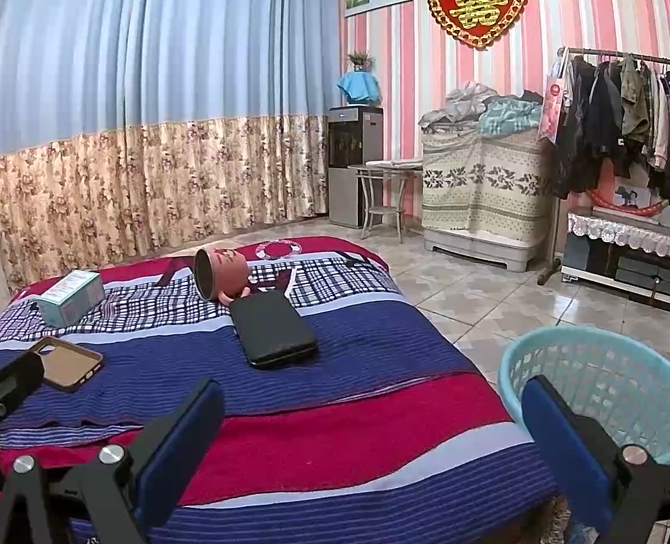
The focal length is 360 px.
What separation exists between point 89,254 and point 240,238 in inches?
46.90

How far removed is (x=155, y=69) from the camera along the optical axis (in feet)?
6.728

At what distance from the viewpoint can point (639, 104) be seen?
3.680 ft

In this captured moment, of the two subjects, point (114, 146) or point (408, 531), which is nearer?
point (408, 531)

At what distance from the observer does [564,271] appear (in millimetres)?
1790

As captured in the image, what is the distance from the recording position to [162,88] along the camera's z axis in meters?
2.142

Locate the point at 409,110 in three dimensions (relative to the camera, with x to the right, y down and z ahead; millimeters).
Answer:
(589, -1326, 2722)

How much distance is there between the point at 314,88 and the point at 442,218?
1.735 m

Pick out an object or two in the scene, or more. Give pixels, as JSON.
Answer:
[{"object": "light blue mesh basket", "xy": [600, 387]}]

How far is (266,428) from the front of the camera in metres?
0.286

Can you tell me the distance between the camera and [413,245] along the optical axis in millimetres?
2512

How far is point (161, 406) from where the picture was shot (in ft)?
1.024

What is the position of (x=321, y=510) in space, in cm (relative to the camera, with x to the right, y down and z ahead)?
(-1.3, 16.5, 21.3)

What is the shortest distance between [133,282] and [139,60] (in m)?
2.259

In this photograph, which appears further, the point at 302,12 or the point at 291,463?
the point at 302,12

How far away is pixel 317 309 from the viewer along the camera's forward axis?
48.7 centimetres

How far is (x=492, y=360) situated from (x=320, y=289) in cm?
90.7

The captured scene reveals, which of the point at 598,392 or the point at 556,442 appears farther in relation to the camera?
the point at 598,392
